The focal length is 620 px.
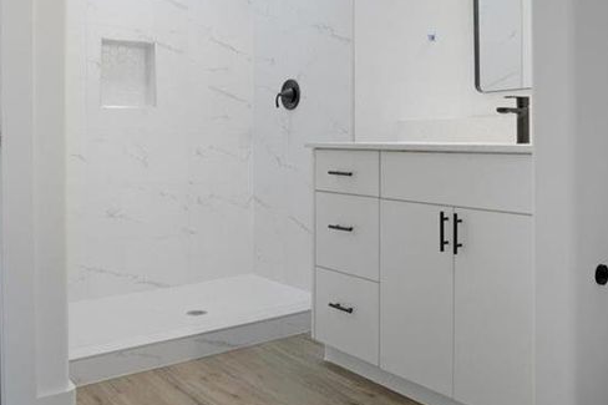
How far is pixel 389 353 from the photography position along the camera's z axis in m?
2.20

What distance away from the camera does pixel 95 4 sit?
3201mm

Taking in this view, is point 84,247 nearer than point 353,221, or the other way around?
point 353,221

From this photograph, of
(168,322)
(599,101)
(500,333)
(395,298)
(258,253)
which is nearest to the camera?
(599,101)

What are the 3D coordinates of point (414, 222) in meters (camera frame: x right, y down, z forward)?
(0.37, 0.06, 2.07)

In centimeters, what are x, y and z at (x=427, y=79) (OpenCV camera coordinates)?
(55, -55, 269)

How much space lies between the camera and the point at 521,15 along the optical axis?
89.7 inches

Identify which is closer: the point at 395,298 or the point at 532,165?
the point at 532,165

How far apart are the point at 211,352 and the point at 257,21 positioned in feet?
6.74

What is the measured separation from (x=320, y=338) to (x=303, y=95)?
4.75 feet

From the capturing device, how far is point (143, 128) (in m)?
3.44

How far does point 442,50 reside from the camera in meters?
2.61

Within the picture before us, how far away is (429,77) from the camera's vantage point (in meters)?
2.69

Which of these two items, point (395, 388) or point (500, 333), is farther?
point (395, 388)

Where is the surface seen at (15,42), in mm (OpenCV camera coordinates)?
(-856, -473, 1779)

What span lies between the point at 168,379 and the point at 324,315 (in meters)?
0.64

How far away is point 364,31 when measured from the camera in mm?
3005

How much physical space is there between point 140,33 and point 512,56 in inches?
80.4

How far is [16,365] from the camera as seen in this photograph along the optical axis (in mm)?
1862

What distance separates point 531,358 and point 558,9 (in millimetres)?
933

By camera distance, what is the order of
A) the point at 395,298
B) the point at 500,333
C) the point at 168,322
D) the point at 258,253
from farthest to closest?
the point at 258,253 > the point at 168,322 > the point at 395,298 > the point at 500,333

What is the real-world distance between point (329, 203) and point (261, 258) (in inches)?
58.3

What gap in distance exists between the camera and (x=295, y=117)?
3.48m
